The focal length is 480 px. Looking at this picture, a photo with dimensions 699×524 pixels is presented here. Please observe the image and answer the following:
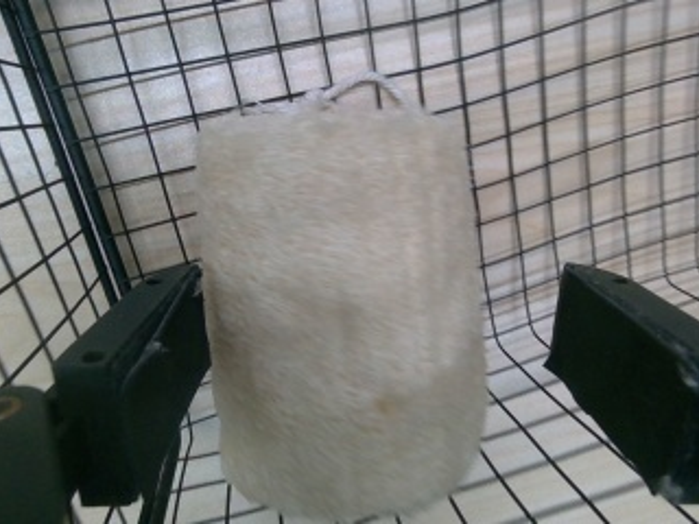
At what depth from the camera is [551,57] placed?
14.2 cm

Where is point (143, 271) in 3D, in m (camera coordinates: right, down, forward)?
(-0.060, 0.003, 0.136)

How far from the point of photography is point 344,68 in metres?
0.13

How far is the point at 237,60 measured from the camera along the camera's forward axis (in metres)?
0.12

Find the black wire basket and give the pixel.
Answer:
[57, 132]

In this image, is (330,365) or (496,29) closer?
(330,365)

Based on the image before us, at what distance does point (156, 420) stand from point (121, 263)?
0.07 m

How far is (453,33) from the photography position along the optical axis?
0.13 m

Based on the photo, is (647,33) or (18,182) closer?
(18,182)

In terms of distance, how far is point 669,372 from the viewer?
0.218 ft

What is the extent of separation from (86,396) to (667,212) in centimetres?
18.1

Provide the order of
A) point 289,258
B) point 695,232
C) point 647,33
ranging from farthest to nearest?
point 695,232, point 647,33, point 289,258

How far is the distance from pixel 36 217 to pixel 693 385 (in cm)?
14.8

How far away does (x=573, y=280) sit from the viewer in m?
0.09

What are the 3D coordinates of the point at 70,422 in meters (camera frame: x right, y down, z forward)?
(-0.037, 0.021, 0.061)

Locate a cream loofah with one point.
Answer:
(341, 317)

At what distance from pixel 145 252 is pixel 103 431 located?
0.08 meters

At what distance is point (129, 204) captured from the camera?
0.13 meters

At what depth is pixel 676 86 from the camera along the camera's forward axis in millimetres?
153
